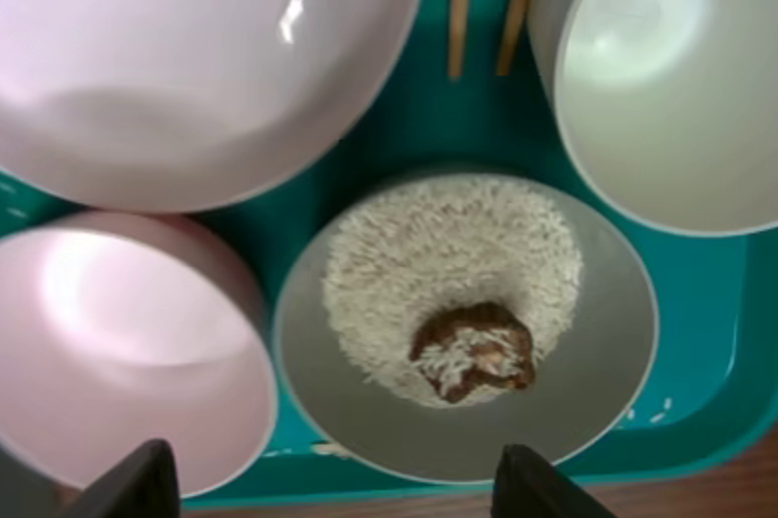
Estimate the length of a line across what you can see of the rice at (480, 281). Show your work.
Real span ≈ 9.4 cm
Edge pixels: (333, 330), (577, 249)
Apparent span = √((577 - 333)² + (330 - 249)²) = 257 px
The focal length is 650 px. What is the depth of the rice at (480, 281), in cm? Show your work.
Depth = focal length × real span / apparent span = 650 × 9.4 / 257 = 23.8 cm
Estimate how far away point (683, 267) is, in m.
0.235
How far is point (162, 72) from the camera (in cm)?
22.2
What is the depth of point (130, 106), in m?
0.228
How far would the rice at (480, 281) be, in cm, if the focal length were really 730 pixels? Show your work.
Depth = focal length × real span / apparent span = 730 × 9.4 / 257 = 26.7 cm
